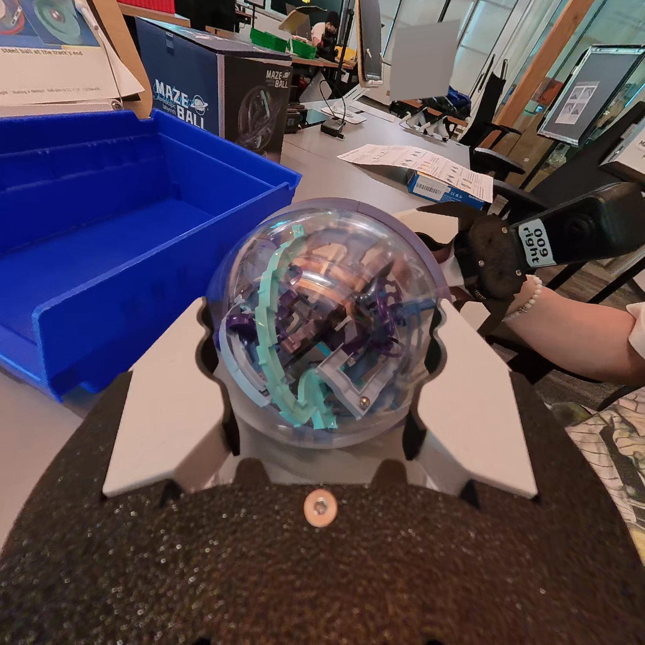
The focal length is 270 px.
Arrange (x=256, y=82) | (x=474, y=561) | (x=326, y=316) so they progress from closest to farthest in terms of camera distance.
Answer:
1. (x=474, y=561)
2. (x=326, y=316)
3. (x=256, y=82)

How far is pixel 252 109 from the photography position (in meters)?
0.454

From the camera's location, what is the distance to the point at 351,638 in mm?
37

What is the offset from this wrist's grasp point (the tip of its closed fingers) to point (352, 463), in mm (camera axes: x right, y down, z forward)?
(24, 127, 63)

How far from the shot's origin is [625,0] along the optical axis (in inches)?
181.87

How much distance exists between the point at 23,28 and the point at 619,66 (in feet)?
5.935

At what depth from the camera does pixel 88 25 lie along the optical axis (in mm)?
288

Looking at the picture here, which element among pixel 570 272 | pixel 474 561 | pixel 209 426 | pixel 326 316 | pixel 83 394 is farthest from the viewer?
pixel 570 272

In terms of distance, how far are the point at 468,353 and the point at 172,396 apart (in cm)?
9.5

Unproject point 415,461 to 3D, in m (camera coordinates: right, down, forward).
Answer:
(0.025, 0.038, 0.074)

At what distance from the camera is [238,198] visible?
0.361 meters

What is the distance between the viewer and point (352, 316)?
13.3 cm

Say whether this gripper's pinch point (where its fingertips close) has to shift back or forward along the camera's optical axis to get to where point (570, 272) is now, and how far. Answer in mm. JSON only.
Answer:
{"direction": "forward", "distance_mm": 553}

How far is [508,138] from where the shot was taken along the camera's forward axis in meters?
4.136

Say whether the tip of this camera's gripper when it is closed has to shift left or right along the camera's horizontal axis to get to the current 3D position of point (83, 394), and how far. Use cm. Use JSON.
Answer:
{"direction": "left", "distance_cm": 17.6}

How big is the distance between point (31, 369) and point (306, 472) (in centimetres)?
18.4

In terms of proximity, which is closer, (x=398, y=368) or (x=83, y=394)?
(x=398, y=368)

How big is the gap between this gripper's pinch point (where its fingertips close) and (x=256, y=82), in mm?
475

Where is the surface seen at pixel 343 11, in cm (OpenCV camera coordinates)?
(13.0, -192.9, 167.9)

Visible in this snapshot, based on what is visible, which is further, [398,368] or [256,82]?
[256,82]

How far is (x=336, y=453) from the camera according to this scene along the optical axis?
0.714 feet

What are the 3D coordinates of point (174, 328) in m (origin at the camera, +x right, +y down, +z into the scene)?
(-0.057, 0.002, 0.104)

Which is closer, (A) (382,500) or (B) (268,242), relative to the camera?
(A) (382,500)

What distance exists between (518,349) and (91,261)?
57.6 cm

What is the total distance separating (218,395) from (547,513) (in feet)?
0.260

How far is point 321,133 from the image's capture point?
898mm

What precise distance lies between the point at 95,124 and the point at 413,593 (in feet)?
1.423
